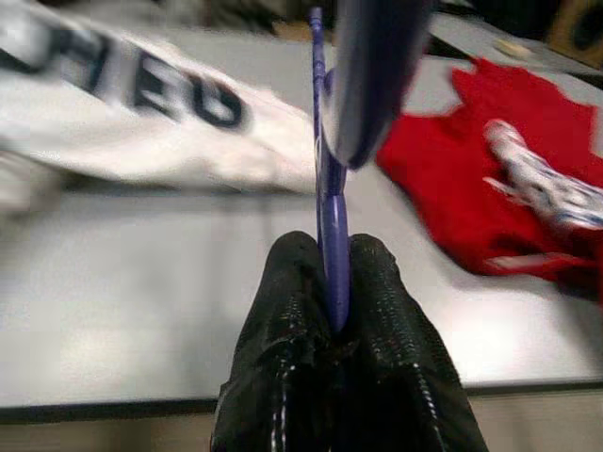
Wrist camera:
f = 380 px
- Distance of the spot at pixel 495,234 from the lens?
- 27.5 centimetres from the camera.
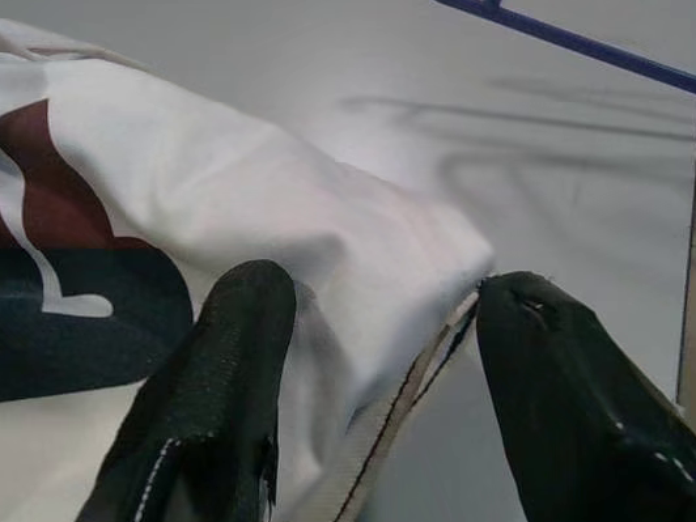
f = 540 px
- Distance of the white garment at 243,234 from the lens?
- 11.2 centimetres from the camera.
